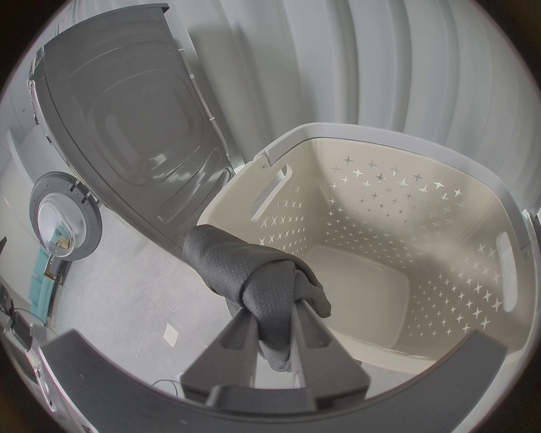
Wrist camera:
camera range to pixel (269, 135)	56.0cm
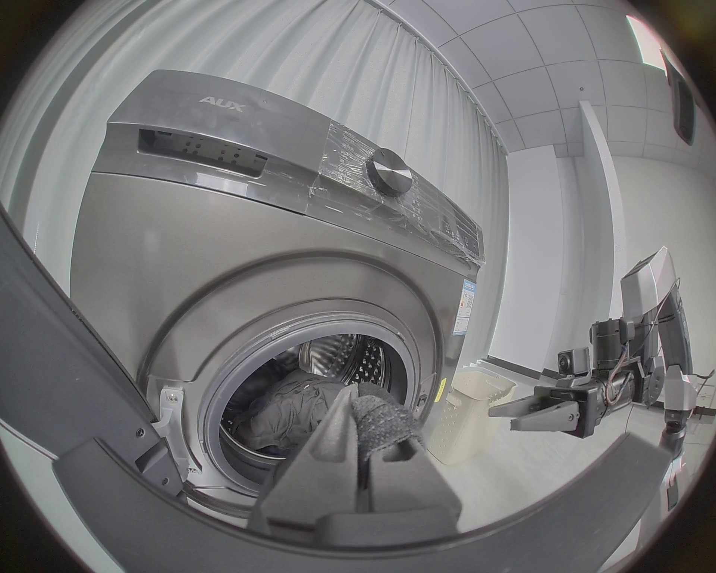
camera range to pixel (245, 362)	15.8cm
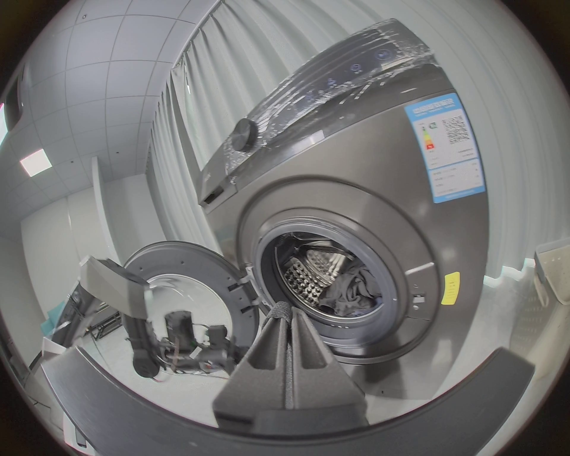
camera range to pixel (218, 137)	108.4cm
